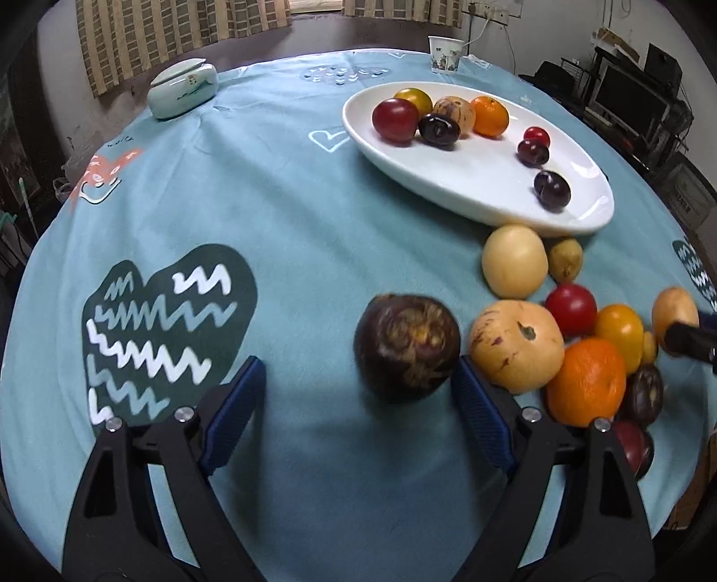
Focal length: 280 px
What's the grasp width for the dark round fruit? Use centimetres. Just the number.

4.2

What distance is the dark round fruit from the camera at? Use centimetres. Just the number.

9.9

